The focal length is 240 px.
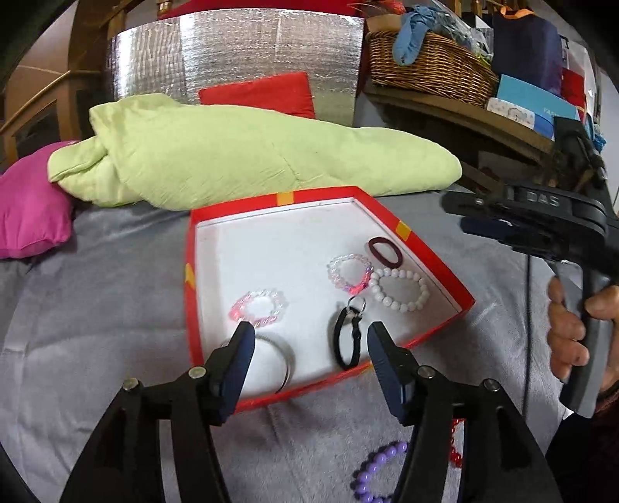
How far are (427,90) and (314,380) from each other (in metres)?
0.791

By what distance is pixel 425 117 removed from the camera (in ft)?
2.874

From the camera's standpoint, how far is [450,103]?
1.548 feet

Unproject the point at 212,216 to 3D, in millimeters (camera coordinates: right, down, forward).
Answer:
(-139, -70, 317)

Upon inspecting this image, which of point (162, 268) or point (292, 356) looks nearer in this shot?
point (292, 356)

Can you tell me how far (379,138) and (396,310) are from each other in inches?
14.60

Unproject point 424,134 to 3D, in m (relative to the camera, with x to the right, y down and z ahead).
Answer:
(0.555, -0.630, 0.917)

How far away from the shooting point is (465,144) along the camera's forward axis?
0.724 m

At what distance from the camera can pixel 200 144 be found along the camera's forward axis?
0.291m

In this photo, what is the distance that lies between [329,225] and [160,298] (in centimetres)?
24.0

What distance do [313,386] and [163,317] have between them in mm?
169

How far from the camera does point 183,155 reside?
0.285 meters

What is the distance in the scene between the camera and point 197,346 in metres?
0.174

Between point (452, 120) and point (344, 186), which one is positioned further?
point (452, 120)

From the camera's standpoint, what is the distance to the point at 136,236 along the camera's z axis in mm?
321

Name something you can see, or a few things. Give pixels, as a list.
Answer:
- wicker basket (425, 67)
- dark maroon hair band (384, 252)
- silver bangle (284, 357)
- grey blanket (96, 293)
- white bead bracelet (398, 290)
- purple bead bracelet (370, 471)

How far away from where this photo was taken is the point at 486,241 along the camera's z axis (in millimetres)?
351
